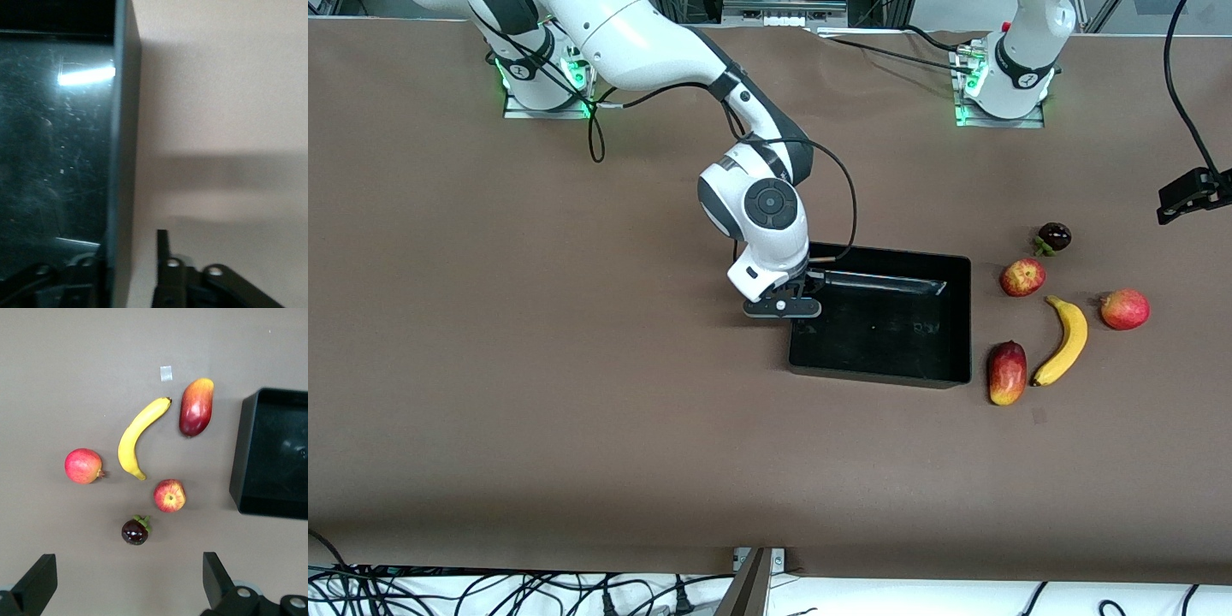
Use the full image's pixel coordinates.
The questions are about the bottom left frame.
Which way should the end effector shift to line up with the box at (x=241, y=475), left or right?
right

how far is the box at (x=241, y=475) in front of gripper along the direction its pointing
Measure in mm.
311 mm

